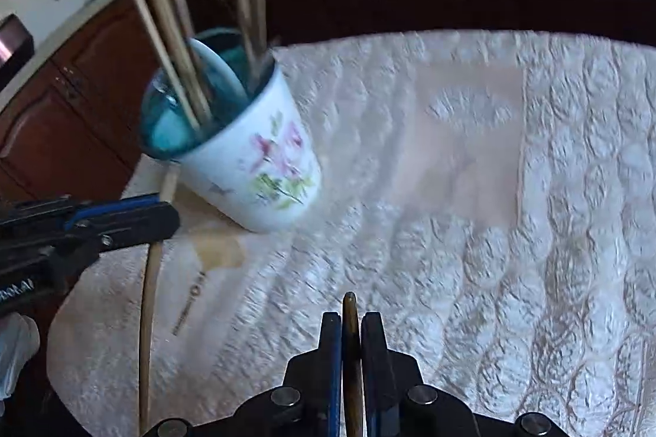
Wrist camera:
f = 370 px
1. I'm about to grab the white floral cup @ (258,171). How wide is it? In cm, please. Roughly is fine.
9 centimeters.
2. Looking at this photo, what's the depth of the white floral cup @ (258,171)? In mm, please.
247 millimeters.
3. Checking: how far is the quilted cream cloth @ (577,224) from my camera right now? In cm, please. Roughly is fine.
21 centimeters.
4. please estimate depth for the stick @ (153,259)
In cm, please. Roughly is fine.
19 centimeters.
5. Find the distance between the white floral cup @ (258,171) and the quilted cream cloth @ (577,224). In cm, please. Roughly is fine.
22 centimeters.
